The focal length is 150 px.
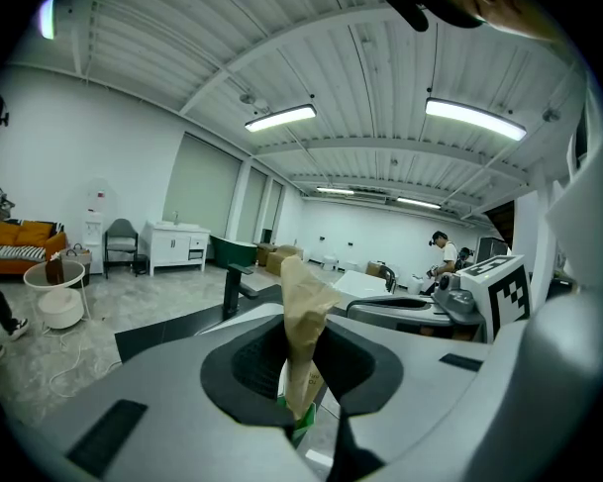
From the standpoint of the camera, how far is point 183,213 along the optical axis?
2.578 metres

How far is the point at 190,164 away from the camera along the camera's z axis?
2.450m

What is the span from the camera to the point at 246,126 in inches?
80.46

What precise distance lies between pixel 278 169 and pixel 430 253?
18.750 feet

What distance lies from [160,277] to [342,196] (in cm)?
543.8

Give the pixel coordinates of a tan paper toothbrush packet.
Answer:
[301,323]

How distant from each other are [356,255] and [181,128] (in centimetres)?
587.2

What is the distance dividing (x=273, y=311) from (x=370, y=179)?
442.2 centimetres

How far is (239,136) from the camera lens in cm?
295.6

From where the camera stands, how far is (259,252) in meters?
3.885

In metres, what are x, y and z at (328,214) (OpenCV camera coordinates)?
(0.988, -0.991, 5.452)

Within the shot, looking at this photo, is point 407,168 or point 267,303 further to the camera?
point 407,168

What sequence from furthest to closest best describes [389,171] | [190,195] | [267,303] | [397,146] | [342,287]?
[389,171], [190,195], [397,146], [342,287], [267,303]

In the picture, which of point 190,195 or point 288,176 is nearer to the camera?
point 190,195

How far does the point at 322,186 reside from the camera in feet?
16.286

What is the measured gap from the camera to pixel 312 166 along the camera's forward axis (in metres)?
4.101

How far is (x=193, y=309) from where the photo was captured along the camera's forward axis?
153.8 cm

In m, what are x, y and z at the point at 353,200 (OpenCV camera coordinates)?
(1.832, -1.422, 5.005)
